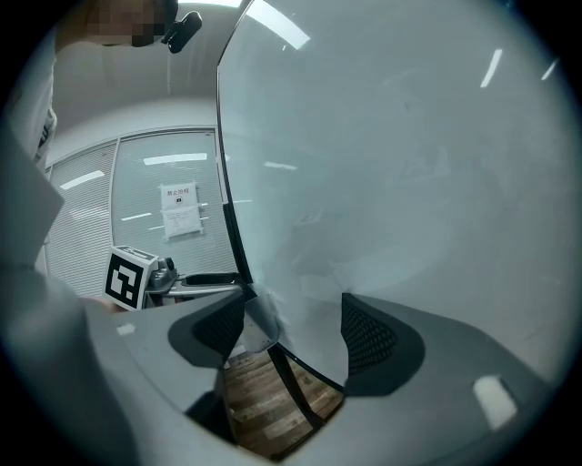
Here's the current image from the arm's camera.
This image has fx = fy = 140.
Checking: how far is pixel [287, 304] from my camera right now? Measure in cm. Just the number. -> 17.5
Estimate depth: pixel [293, 176]. Measure in cm. Just the number. -> 12.1
What's the difference between how far pixel [185, 229] is and how far pixel [232, 187] is from the camera? Measure in cm. Just the number. -> 76.9
Find the depth of pixel [272, 341]. Measure in cm. Just the number. -> 18.6
Pixel [379, 122] or pixel [314, 316]: which one is nearer the camera? -> pixel [379, 122]
